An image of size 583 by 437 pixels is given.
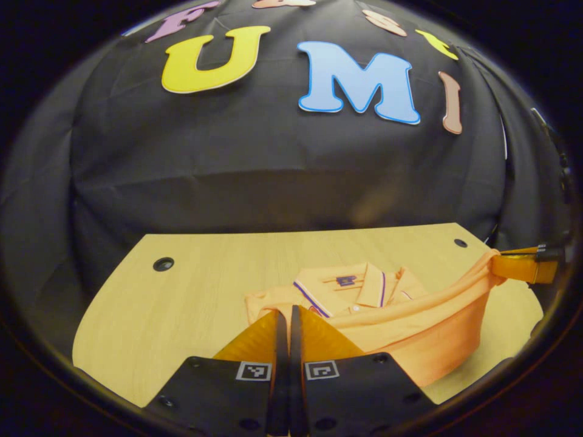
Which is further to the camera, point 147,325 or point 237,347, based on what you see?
point 147,325

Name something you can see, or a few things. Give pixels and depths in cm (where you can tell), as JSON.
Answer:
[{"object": "light wooden table", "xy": [172, 315], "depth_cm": 24.8}, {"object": "orange polo shirt", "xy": [421, 340]}, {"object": "striped collar", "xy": [344, 288], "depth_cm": 31.3}]

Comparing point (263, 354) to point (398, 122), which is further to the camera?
point (398, 122)

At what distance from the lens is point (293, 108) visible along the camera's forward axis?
1.353ft

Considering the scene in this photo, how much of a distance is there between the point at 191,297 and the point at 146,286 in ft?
0.40

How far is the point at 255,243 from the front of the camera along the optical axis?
18.99 inches

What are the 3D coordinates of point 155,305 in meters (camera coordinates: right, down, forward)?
(-0.254, 0.182, 0.261)

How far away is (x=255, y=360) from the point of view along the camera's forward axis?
0.07 meters

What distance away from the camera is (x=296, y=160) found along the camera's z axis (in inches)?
18.35

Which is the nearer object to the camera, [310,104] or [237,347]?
[237,347]

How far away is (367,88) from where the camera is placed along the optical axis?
38.1 cm

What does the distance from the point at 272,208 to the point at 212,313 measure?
338mm

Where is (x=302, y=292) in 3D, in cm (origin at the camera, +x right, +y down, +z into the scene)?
(2.0, 14.5, 31.5)

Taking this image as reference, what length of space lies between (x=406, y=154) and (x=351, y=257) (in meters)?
0.39

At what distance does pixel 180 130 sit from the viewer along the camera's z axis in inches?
16.77

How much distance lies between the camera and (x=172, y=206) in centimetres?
50.0

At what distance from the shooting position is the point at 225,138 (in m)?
0.45

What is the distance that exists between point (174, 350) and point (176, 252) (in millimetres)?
306
